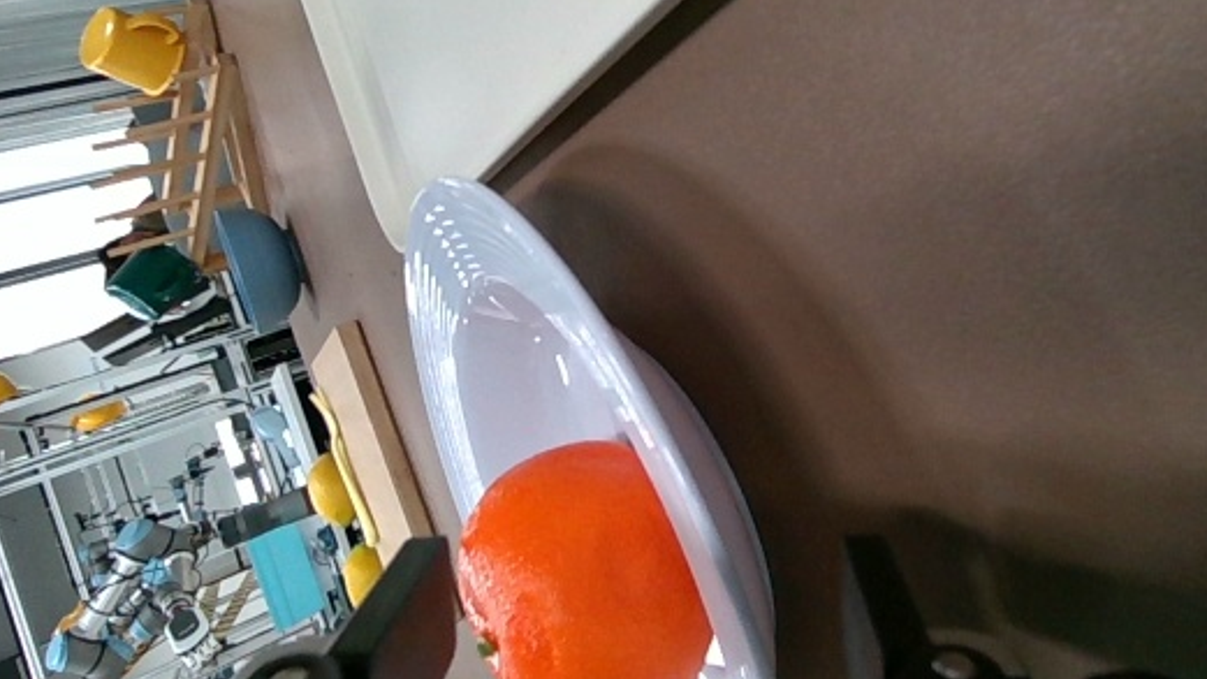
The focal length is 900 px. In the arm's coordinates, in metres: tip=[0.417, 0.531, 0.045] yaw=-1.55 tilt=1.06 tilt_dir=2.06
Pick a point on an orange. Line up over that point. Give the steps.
Orange: pixel (578, 594)
Spot straight below the gripper: (682, 548)
Gap right in the picture ≈ -0.029 m
Gap up in the picture ≈ -0.035 m
Picture right, in the arm's axes = (cos(yaw), sin(yaw)) = (cos(-1.55), sin(-1.55)) = (0.021, -1.000)
Picture up, in the arm's axes = (-sin(yaw), cos(yaw)) = (1.000, 0.021)
Move = gap right × picture right + gap up × picture up = -0.029 × (0.021, -1.000) + (-0.035) × (1.000, 0.021) = (-0.036, 0.028) m
Target = tip + move = (0.417, 0.531) + (-0.036, 0.028) = (0.381, 0.559) m
Distance to move = √((-0.036)² + 0.028²) = 0.046 m
Lined up before the move (within 0.02 m)? 0.046 ≥ 0.02, so no
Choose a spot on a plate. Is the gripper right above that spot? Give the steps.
Plate: pixel (527, 374)
Spot straight below the gripper: (682, 548)
Gap right in the picture ≈ -0.122 m
Gap up in the picture ≈ -0.045 m, ignoring height (the point only appears above the landing spot because of the viewpoint)
Picture right, in the arm's axes = (cos(yaw), sin(yaw)) = (cos(-1.55), sin(-1.55)) = (0.021, -1.000)
Picture up, in the arm's axes = (-sin(yaw), cos(yaw)) = (1.000, 0.021)
Move = gap right × picture right + gap up × picture up = -0.122 × (0.021, -1.000) + (-0.045) × (1.000, 0.021) = (-0.048, 0.121) m
Target = tip + move = (0.417, 0.531) + (-0.048, 0.121) = (0.369, 0.652) m
Distance to move = √((-0.048)² + 0.121²) = 0.130 m
Lined up (within 0.02 m)? 0.130 ≥ 0.02, so no
